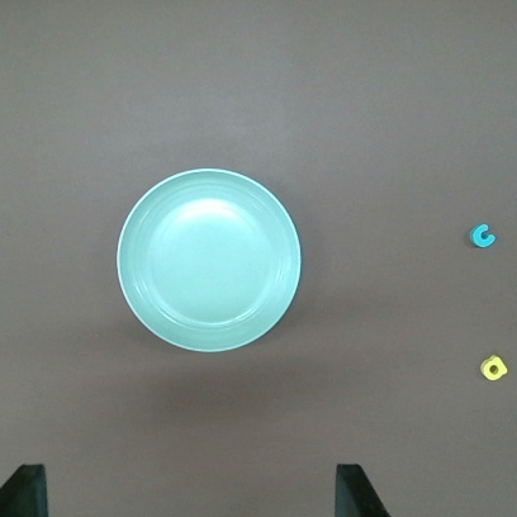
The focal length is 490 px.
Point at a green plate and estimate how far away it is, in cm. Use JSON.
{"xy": [209, 248], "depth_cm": 54.6}
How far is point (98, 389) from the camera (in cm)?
57.7
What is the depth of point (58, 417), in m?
0.582
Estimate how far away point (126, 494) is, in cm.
59.7
